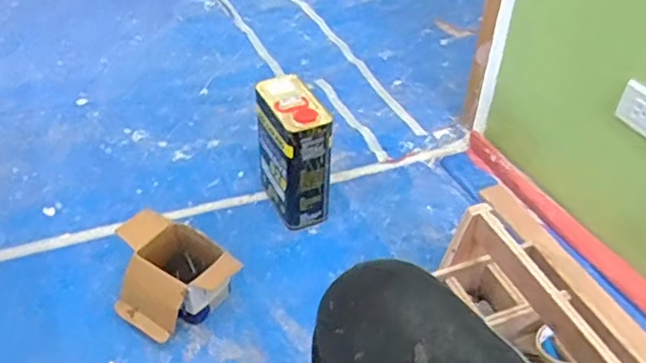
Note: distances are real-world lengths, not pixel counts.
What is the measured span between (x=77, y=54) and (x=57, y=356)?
2.977ft

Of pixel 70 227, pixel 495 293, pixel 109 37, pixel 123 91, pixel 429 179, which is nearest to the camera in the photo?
pixel 495 293

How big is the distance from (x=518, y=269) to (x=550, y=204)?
0.344 metres

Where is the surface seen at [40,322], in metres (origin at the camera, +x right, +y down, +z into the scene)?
(-0.451, 0.225, 0.984)

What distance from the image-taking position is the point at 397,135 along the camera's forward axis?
139.4cm

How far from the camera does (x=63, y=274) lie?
1.054 m

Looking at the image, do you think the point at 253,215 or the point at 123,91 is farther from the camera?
the point at 123,91

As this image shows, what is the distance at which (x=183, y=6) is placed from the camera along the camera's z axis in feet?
5.895

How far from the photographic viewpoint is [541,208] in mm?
1183

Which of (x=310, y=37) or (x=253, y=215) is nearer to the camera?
(x=253, y=215)

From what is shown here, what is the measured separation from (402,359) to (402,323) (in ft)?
0.096

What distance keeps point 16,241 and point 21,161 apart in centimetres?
22.1

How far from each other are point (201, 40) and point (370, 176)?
0.664 metres

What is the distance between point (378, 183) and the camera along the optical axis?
1287 mm

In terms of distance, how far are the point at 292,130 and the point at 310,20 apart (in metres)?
0.822

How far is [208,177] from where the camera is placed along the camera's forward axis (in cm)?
127.3

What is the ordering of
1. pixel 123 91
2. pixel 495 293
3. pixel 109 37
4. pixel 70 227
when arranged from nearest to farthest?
pixel 495 293
pixel 70 227
pixel 123 91
pixel 109 37

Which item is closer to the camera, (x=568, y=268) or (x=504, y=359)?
(x=504, y=359)

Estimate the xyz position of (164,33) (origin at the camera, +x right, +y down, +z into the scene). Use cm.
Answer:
(-43.3, -40.4, 167.8)

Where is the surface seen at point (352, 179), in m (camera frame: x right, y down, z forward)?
(0.063, -0.005, 1.292)

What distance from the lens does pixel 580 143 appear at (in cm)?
113.2

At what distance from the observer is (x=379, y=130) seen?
140.1 centimetres

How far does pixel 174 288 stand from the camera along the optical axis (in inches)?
37.36
